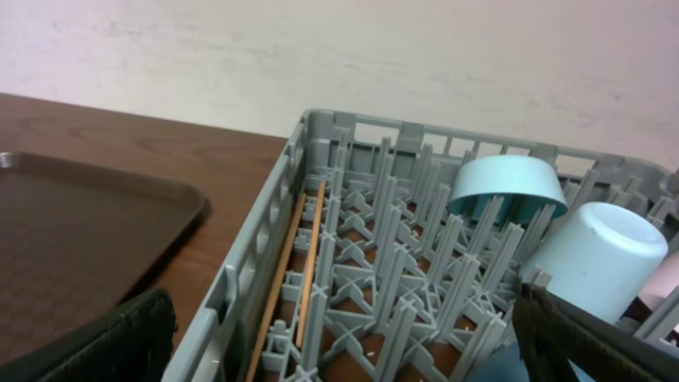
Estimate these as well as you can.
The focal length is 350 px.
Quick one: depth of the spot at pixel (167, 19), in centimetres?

54.8

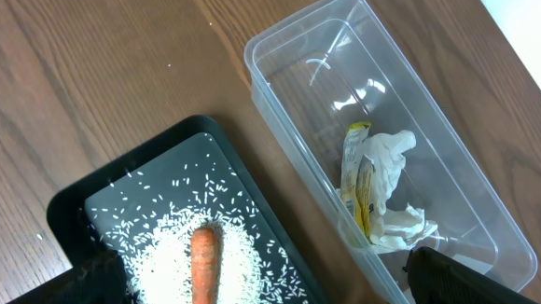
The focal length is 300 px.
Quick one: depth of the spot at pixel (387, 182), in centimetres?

31.7

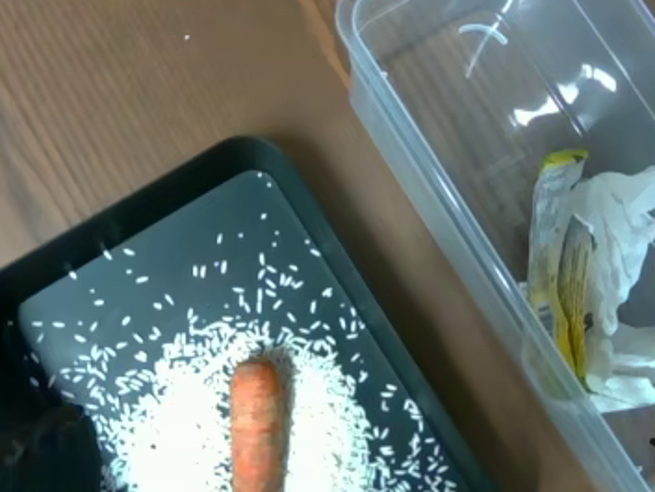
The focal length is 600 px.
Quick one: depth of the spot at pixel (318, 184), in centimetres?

35.6

